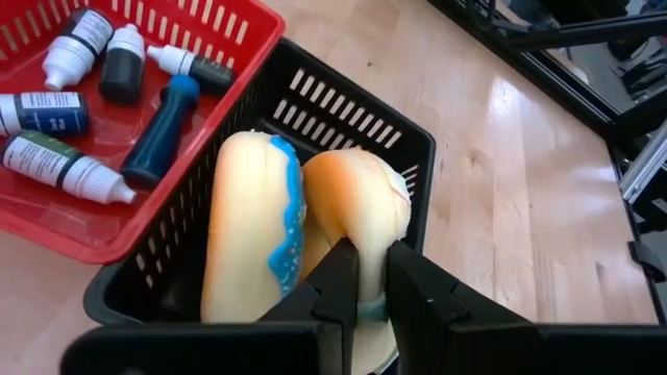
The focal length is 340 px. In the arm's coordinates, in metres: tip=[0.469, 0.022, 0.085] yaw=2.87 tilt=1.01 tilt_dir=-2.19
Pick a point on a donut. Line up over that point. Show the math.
Donut: pixel (349, 225)
Going straight down, the gripper lands at: (367, 249)
Error right in the image ≈ -0.012 m
Error up in the image ≈ 0.002 m
Image right, in the arm's axes = (cos(yaw), sin(yaw)) = (cos(2.87), sin(2.87)) = (-0.963, 0.268)
Image up, in the arm's axes = (-sin(yaw), cos(yaw)) = (-0.268, -0.963)
Move = error right * image right + error up * image up = -0.012 * (-0.963, 0.268) + 0.002 * (-0.268, -0.963) = (0.011, -0.005) m
Target = tip + move = (0.469, 0.022) + (0.011, -0.005) = (0.480, 0.017) m
Length of the move = sqrt(0.011^2 + (-0.005)^2) = 0.012 m
Lined up before moving (within 0.02 m)? 0.012 < 0.02, so yes
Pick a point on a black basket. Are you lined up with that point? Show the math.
Black basket: pixel (344, 115)
Going straight down, the gripper lands at: (367, 249)
Error right in the image ≈ 0.016 m (measured in the arm's xy plane; from this camera angle, the point appears left of the landing spot)
Error up in the image ≈ 0.104 m
Image right, in the arm's axes = (cos(yaw), sin(yaw)) = (cos(2.87), sin(2.87)) = (-0.963, 0.268)
Image up, in the arm's axes = (-sin(yaw), cos(yaw)) = (-0.268, -0.963)
Move = error right * image right + error up * image up = 0.016 * (-0.963, 0.268) + 0.104 * (-0.268, -0.963) = (-0.043, -0.096) m
Target = tip + move = (0.469, 0.022) + (-0.043, -0.096) = (0.426, -0.074) m
Length of the move = sqrt((-0.043)^2 + (-0.096)^2) = 0.105 m
Lined up (within 0.02 m)? 0.105 >= 0.02, so no
